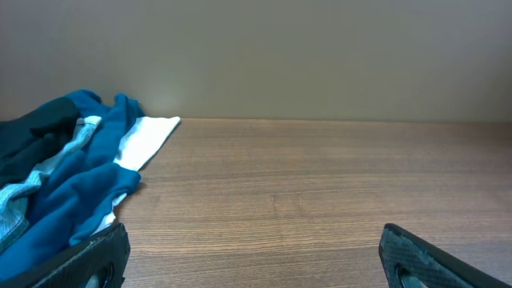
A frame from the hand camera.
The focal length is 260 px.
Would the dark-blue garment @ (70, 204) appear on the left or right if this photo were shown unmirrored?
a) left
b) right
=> a) left
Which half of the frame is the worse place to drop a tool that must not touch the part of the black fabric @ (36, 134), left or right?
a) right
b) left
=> b) left
